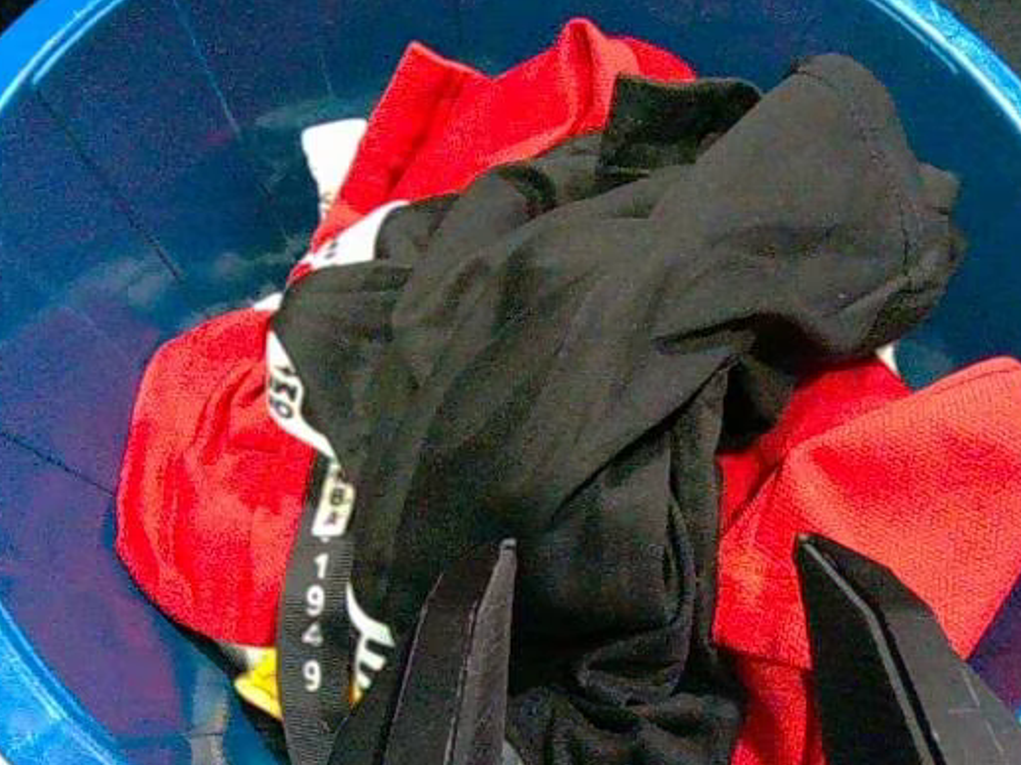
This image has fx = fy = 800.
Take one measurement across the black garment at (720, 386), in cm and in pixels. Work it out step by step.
Actual span ≈ 17.3 cm
Edge pixels: (386, 620), (950, 227)
Apparent span = √((950 − 386)² + (620 − 227)²) = 687 px
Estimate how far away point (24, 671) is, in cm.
14.2
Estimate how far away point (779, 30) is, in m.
0.261
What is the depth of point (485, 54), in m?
0.292
